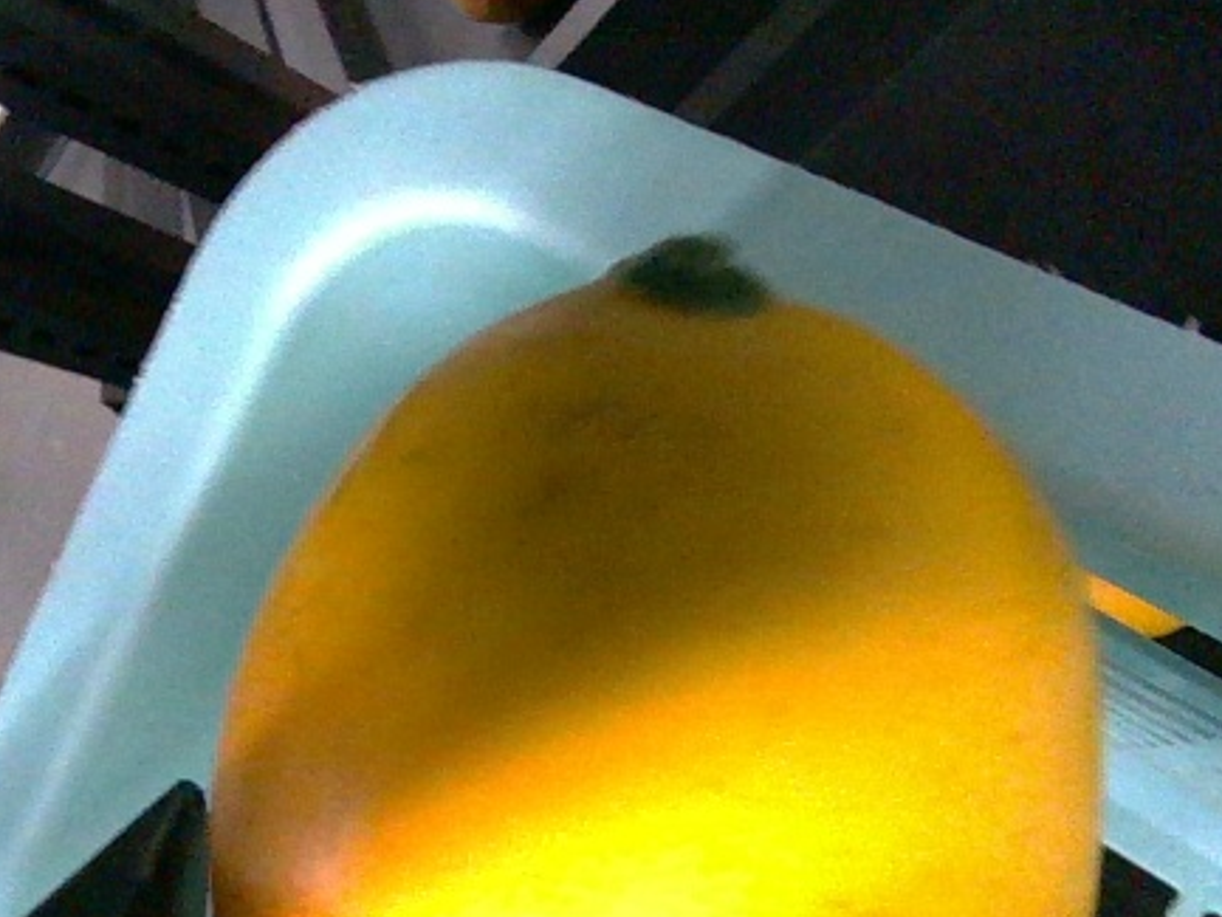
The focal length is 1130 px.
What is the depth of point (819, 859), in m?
0.063
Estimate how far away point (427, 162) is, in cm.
11.1
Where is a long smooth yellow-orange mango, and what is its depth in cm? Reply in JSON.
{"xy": [656, 805], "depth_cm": 6.4}
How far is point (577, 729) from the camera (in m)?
0.065
